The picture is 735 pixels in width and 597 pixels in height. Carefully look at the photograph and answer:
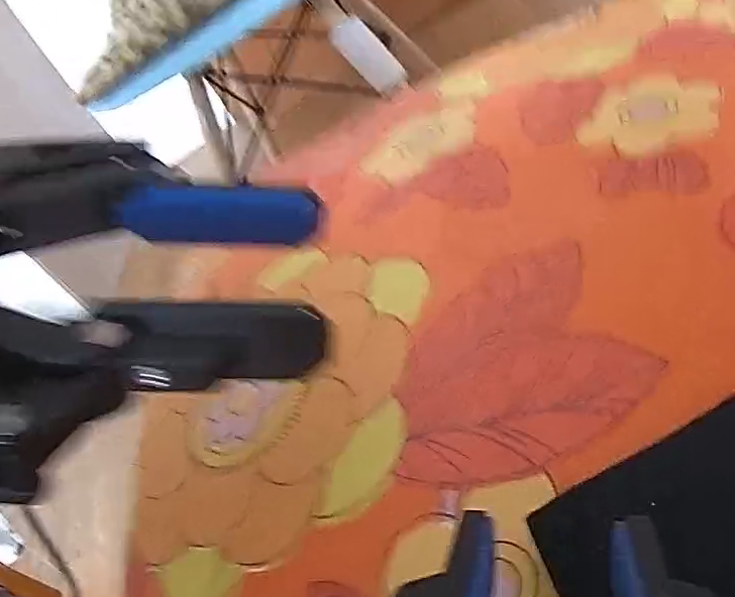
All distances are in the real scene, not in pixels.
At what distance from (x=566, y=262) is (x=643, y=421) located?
0.071 metres

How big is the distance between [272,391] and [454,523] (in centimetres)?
10.5

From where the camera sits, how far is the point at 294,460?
0.210m

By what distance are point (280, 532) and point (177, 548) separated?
0.052 m

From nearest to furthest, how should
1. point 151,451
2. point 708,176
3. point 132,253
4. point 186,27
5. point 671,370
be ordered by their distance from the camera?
point 671,370, point 708,176, point 151,451, point 186,27, point 132,253

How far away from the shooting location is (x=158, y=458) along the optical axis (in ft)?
0.847

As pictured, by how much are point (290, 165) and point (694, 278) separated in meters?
0.273

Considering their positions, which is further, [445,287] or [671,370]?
[445,287]

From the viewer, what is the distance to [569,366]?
0.175m

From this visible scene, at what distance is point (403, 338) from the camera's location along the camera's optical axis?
22.1 cm

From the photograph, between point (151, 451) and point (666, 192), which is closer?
point (666, 192)

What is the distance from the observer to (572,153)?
24.6cm

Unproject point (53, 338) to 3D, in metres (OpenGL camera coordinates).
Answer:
(-0.062, -0.005, -0.110)

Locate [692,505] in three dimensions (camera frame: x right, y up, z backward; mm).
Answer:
(73, -48, -124)

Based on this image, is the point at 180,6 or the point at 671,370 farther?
the point at 180,6

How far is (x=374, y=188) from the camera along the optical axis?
0.308 meters

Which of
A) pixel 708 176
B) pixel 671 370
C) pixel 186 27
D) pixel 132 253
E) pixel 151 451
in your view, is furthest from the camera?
pixel 132 253

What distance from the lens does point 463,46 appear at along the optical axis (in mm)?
1150

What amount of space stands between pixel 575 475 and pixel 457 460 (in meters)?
0.037

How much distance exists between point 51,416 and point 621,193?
0.644 ft

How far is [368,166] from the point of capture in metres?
0.330

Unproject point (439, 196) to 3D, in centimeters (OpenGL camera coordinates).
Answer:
(3.0, 4.5, -27.2)

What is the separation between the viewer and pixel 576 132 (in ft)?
0.838
